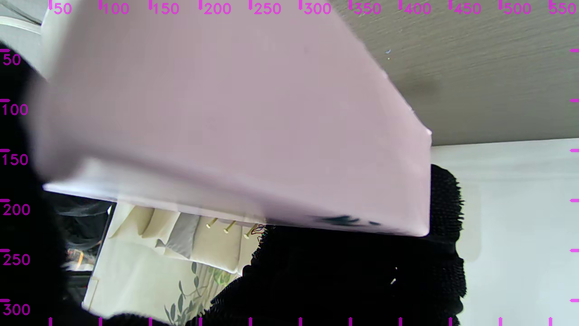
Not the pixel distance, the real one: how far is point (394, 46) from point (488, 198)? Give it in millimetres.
300
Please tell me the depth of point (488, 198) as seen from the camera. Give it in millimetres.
374
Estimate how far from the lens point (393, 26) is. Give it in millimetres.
204
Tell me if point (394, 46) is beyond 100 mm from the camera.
yes
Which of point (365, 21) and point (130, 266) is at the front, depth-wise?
point (365, 21)
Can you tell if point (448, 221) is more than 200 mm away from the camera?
no
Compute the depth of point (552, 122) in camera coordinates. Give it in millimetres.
301
